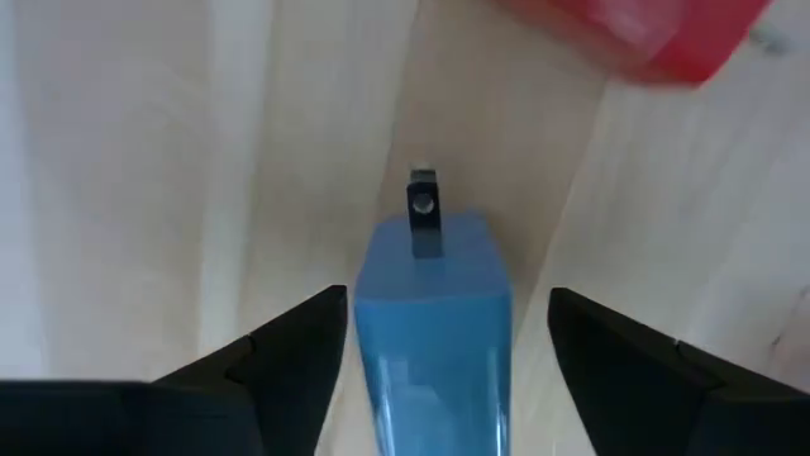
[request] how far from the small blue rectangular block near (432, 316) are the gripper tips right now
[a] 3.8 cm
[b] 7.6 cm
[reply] a
